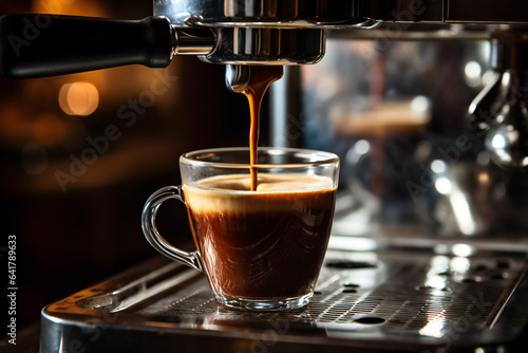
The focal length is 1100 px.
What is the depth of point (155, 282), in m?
0.516
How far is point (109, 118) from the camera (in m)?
0.621
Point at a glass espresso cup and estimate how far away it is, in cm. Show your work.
Position in the image: (252, 222)
Edges: (145, 207), (328, 233)
Apparent size = sqrt((328 - 145)^2 + (233 - 207)^2) = 185 px
Real size: about 8.0 cm
Distance from the camera = focal length * real size / apparent size = 1100 * 8.0 / 185 = 47.6 cm
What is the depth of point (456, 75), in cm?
62.8
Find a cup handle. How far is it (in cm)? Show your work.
Position in the image: (157, 236)
Edges: (152, 193), (192, 267)
Apparent size = sqrt((192 - 152)^2 + (267 - 193)^2) = 84 px
Real size: about 3.8 cm
Distance from the camera = focal length * real size / apparent size = 1100 * 3.8 / 84 = 49.8 cm
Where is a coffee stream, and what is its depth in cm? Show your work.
Position in the image: (255, 108)
Edges: (251, 190), (263, 66)
Apparent size = sqrt((263 - 251)^2 + (190 - 66)^2) = 125 px
Real size: about 5.3 cm
Distance from the camera = focal length * real size / apparent size = 1100 * 5.3 / 125 = 46.6 cm
